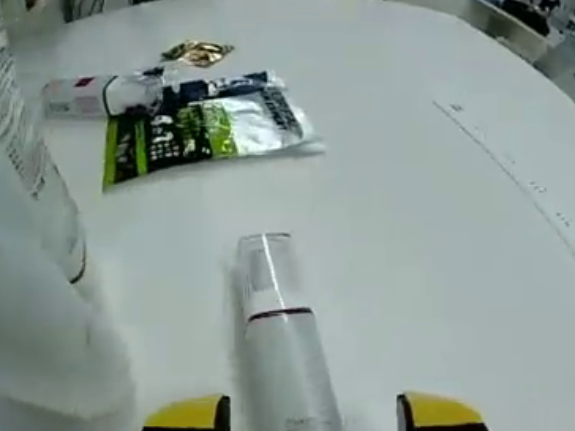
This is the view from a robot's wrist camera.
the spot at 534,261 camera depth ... 20 centimetres.
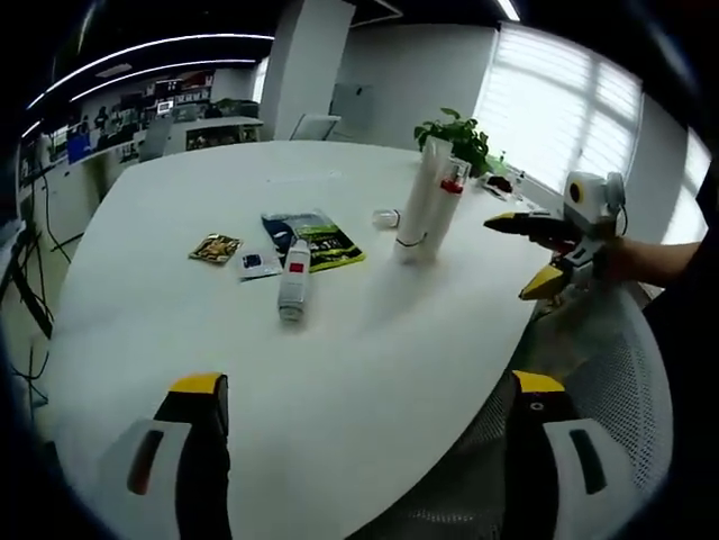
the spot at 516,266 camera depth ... 46 centimetres.
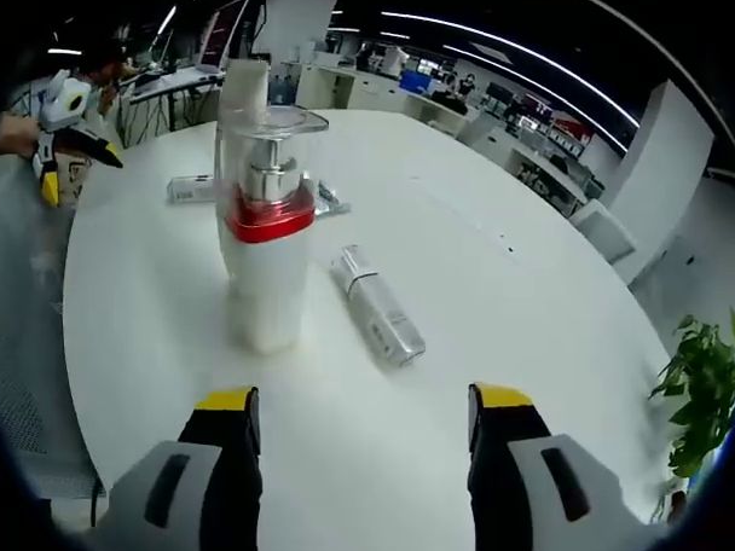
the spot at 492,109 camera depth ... 417 centimetres.
